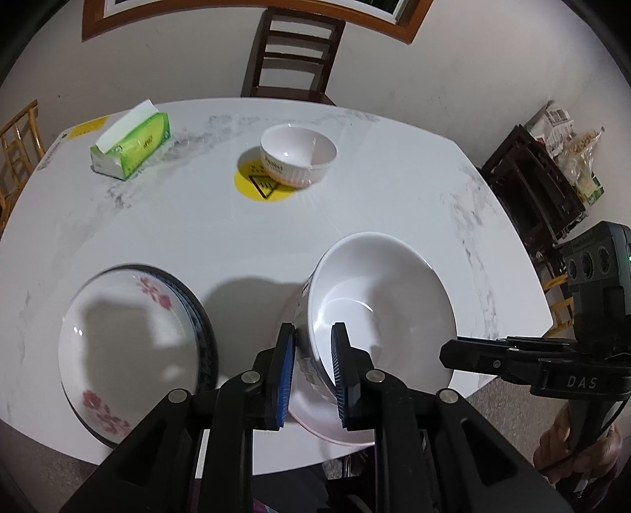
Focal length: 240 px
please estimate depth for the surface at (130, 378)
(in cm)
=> about 17.2 cm
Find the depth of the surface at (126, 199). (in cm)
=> about 27.1 cm
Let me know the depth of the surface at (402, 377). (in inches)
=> about 6.2 in
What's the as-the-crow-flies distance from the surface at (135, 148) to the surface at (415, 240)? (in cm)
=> about 47.8 cm
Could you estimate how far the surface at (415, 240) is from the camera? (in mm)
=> about 369 mm
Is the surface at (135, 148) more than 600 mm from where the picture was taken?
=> no
